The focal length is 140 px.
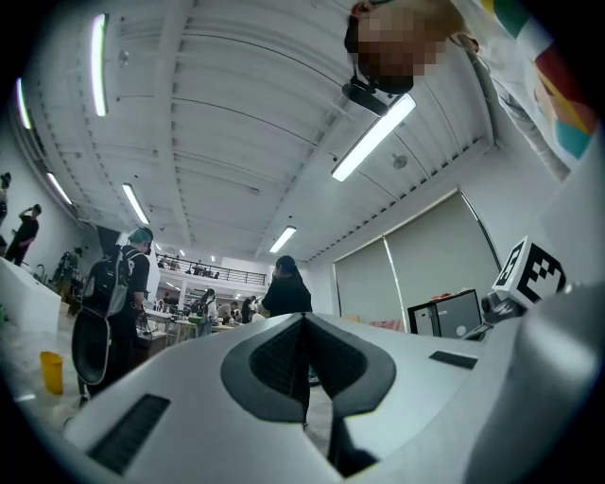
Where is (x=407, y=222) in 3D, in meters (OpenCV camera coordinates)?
(2.126, -0.424, 2.459)

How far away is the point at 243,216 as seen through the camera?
2769 millimetres

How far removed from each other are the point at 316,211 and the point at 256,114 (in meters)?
1.870

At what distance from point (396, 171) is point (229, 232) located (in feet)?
11.949

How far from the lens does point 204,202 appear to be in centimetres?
234.9

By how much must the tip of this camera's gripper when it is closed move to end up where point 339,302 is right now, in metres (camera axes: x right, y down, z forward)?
(1.045, 1.543, 3.576)

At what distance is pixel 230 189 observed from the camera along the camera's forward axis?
214.6 centimetres

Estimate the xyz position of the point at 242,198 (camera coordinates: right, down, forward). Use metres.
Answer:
(-1.029, -0.803, 2.340)

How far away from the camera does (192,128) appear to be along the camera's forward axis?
1192mm

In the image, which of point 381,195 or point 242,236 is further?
point 242,236

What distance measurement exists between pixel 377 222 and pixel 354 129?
79.91 inches

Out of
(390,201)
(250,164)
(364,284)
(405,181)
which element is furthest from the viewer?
(364,284)

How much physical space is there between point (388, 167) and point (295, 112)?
1523mm

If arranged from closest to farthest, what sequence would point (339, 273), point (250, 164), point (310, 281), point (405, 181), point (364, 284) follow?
point (250, 164) → point (405, 181) → point (364, 284) → point (339, 273) → point (310, 281)

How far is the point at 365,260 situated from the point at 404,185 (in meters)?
1.854

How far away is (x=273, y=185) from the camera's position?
7.062 feet

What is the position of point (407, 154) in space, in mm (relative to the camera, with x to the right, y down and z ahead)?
(1537, -1291, 1584)

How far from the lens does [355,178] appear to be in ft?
6.655

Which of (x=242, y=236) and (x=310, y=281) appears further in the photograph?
(x=310, y=281)

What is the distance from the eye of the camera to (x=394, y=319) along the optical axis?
2.384 meters

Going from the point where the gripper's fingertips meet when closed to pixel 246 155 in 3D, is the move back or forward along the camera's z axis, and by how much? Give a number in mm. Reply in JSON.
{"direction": "forward", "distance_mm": 1546}

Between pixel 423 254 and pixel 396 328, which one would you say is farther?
pixel 423 254

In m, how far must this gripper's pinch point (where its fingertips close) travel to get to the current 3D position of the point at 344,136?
1.988

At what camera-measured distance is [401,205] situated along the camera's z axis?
2414 mm

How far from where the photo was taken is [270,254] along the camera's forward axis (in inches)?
176.09

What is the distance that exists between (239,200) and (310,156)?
145.7cm

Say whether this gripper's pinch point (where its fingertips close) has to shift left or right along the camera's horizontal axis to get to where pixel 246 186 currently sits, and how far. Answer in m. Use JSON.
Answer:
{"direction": "left", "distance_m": 0.892}
